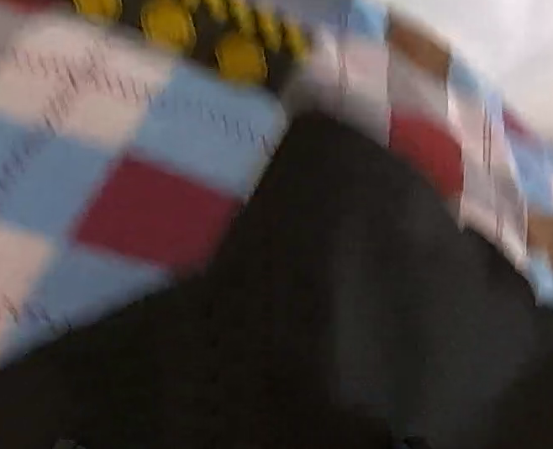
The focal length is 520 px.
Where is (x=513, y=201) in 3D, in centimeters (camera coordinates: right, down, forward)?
(20.7, -2.6, 42.1)

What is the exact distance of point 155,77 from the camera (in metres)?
0.30

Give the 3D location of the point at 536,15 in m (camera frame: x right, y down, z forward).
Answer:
(0.273, -0.230, 0.467)

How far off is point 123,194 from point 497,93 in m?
0.45

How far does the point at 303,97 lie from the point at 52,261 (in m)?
0.21

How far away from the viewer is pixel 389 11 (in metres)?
0.48

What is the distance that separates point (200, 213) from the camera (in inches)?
10.52

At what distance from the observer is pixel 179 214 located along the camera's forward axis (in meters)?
0.26

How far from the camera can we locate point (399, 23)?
47.8 centimetres

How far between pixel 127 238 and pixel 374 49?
0.989ft

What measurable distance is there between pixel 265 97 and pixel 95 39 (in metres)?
0.12

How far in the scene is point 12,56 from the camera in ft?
0.84

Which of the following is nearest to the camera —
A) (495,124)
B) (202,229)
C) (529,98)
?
(202,229)

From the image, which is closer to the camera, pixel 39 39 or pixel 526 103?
pixel 39 39

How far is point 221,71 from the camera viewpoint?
0.33 meters

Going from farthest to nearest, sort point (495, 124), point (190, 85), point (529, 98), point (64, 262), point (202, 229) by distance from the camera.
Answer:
point (529, 98) > point (495, 124) > point (190, 85) > point (202, 229) > point (64, 262)

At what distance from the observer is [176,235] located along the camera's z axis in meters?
0.25

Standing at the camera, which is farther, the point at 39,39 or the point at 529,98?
the point at 529,98

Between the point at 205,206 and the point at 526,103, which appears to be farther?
the point at 526,103

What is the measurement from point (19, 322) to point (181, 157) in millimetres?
128

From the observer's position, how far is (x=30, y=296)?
0.20 m

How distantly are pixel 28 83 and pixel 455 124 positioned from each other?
13.33 inches

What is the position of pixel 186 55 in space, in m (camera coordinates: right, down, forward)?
(-0.057, -0.112, 0.325)
